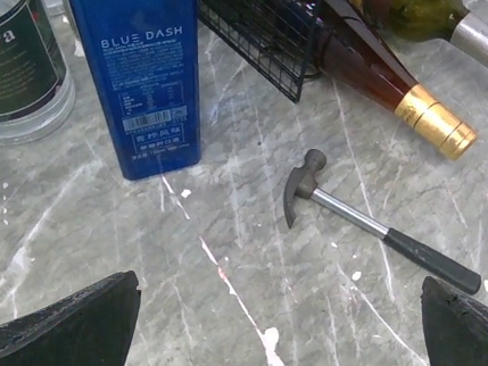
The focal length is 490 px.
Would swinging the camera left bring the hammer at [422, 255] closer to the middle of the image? No.
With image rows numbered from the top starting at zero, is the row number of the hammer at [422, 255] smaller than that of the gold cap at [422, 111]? No.
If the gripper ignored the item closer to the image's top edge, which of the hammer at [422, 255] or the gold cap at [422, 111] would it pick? The hammer.
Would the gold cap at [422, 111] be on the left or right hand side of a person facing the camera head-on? Left.
